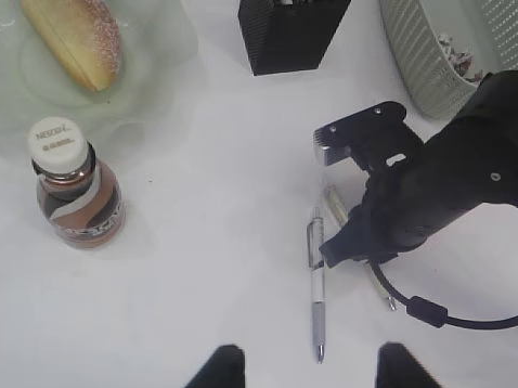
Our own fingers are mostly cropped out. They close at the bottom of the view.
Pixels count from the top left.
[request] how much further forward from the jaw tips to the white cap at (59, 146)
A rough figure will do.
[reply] approximately 9 in
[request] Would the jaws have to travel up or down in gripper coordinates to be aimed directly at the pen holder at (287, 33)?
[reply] up
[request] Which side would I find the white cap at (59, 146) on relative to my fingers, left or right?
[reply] left
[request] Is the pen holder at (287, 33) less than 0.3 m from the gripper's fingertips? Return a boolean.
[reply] false
